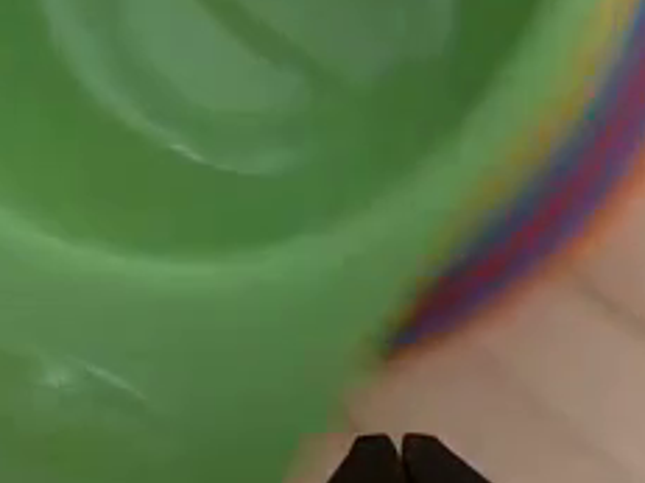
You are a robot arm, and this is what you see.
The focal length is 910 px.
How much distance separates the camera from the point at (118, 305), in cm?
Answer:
7.9 cm.
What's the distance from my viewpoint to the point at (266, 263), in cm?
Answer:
7.7 cm.
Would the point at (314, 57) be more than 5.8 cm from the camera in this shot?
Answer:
Yes.
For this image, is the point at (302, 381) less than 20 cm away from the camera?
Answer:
Yes.
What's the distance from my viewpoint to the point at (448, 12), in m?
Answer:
0.129 m.
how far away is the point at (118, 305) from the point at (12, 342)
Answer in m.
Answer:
0.011 m.
